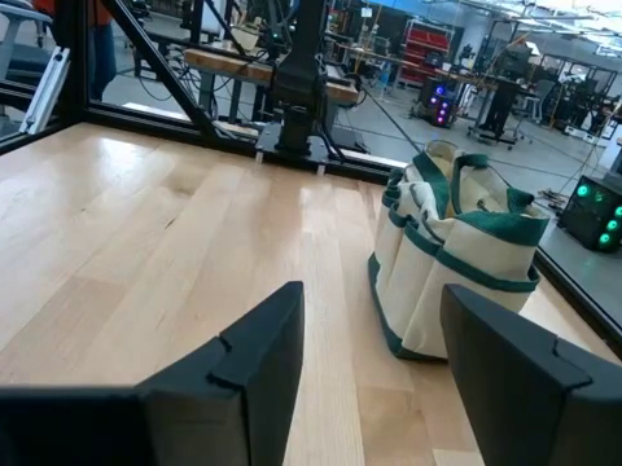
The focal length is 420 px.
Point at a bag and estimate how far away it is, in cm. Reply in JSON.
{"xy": [460, 231], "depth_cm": 29.5}
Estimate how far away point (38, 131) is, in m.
0.571
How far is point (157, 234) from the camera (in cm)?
42.1
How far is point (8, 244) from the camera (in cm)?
35.1
